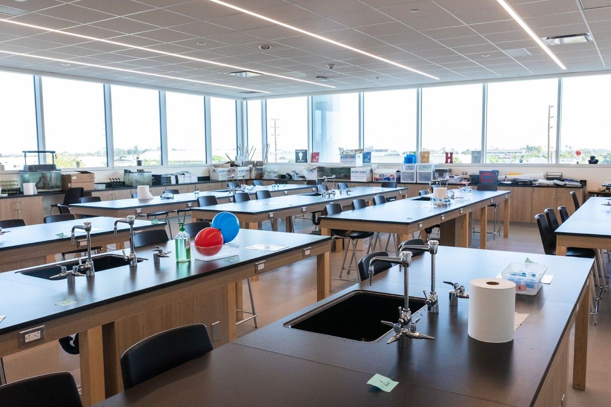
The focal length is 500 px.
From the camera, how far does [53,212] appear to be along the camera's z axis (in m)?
9.28

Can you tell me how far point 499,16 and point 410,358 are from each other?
5.04m

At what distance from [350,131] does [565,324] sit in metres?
10.7

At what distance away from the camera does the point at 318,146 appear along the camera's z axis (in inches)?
503

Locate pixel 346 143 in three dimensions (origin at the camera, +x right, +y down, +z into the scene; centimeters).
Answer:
(104, -150, 1242)

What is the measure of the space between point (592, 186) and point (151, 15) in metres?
8.35

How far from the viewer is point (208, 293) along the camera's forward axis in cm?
320

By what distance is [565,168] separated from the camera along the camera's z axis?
9618mm

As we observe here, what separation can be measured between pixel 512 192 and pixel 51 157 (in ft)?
28.9

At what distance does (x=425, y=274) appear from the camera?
2.59m

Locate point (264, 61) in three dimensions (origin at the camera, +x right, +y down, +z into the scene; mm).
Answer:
(-676, -2324, 8215)

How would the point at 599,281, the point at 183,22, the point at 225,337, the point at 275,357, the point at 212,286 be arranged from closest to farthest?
the point at 275,357 → the point at 212,286 → the point at 225,337 → the point at 599,281 → the point at 183,22

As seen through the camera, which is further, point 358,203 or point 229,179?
point 229,179

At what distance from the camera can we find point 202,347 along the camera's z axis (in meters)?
1.70

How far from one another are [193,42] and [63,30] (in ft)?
5.10

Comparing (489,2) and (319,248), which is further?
(489,2)

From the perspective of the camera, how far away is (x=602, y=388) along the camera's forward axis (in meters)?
2.90

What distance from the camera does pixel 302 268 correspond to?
240 inches

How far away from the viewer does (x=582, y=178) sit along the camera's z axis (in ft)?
30.9

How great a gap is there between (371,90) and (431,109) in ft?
4.87

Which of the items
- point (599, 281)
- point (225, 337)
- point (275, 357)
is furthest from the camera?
point (599, 281)

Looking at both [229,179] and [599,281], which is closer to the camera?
[599,281]

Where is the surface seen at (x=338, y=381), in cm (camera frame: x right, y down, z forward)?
(10, 51, 142)
